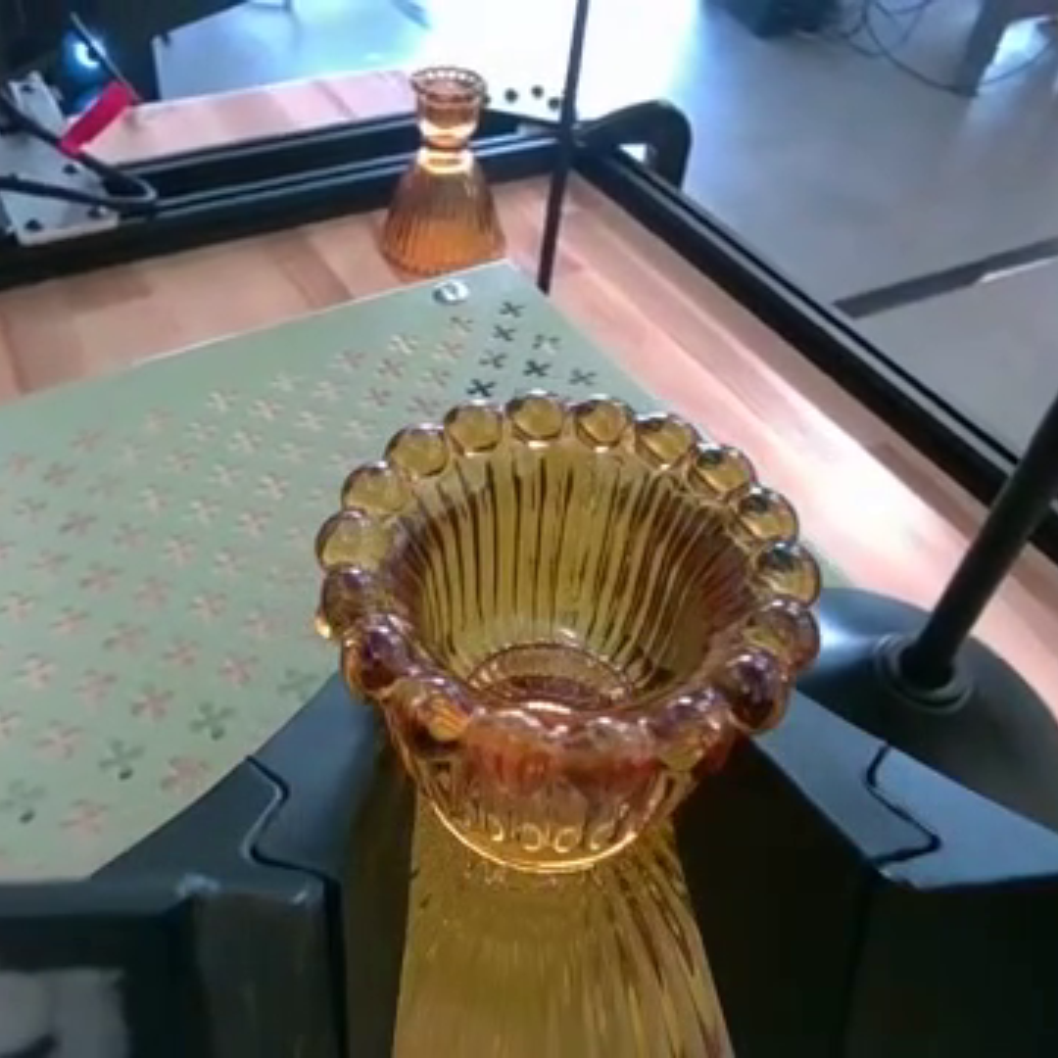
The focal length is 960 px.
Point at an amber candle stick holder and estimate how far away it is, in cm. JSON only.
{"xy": [568, 562], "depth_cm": 9.7}
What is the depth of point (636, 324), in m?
0.487
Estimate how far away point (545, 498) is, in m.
0.094
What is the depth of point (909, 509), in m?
0.404
